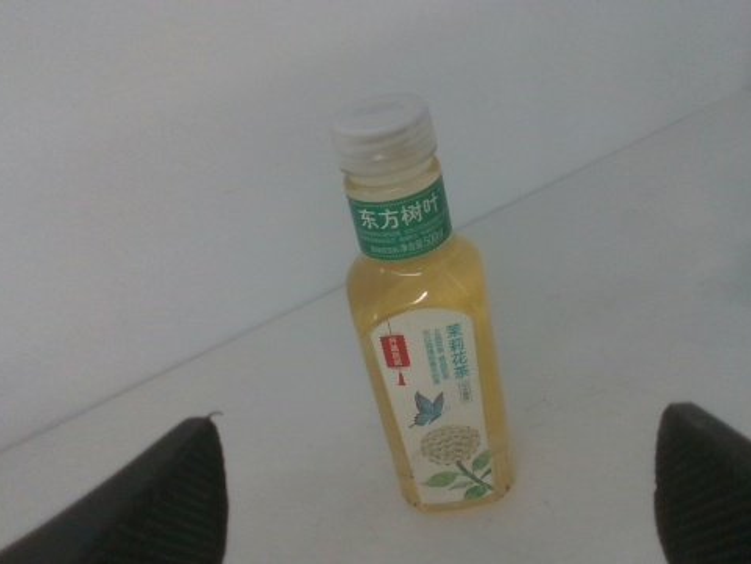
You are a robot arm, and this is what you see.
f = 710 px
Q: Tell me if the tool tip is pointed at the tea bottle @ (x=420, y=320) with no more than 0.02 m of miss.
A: No.
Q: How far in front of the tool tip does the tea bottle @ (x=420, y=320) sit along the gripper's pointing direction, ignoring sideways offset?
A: Approx. 6.4 in.
